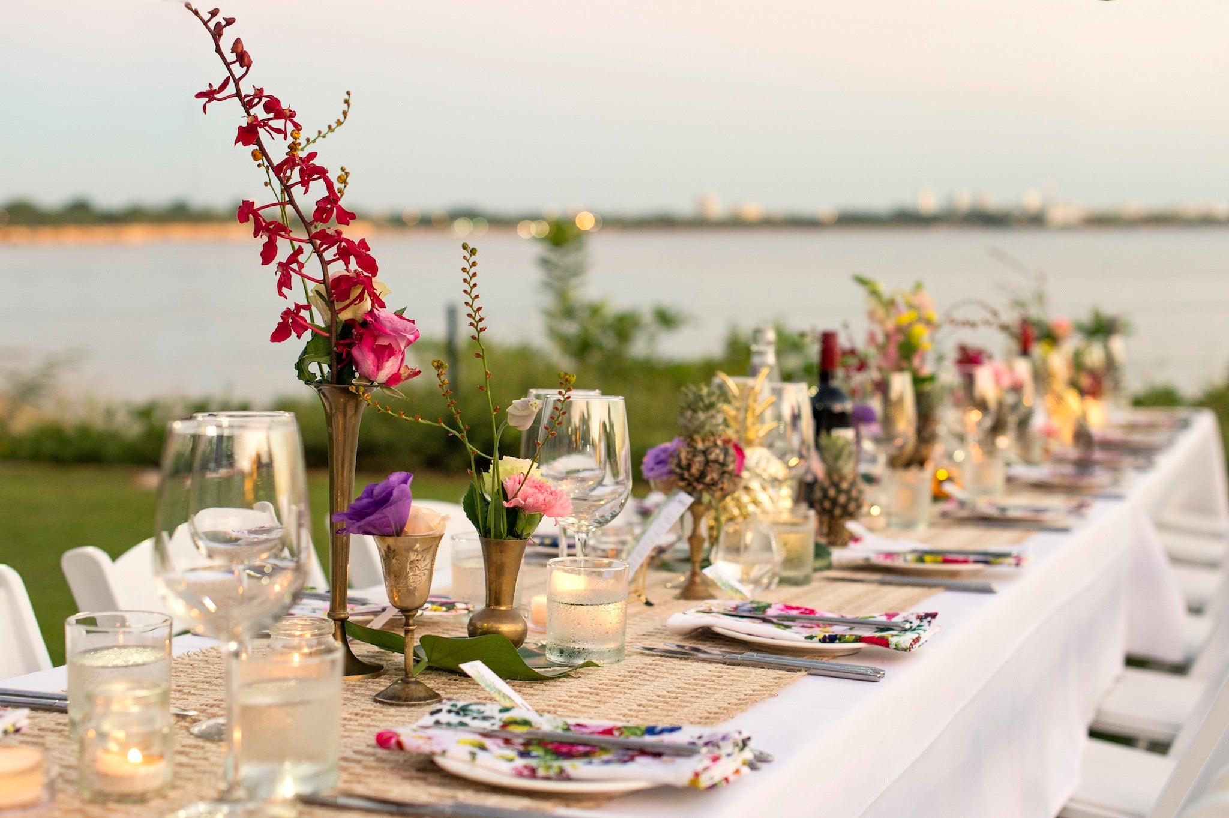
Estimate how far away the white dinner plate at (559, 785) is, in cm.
90.4
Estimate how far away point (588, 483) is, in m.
1.40
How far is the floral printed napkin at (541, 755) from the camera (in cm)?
95.8
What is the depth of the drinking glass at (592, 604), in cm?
130.7
